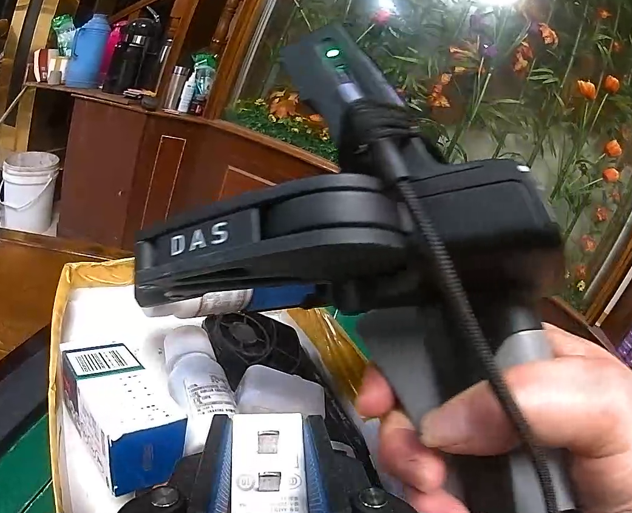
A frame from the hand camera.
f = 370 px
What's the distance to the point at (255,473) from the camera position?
94 mm or so.

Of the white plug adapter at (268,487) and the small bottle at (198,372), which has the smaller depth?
Looks like the white plug adapter.

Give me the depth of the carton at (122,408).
118 mm or so.

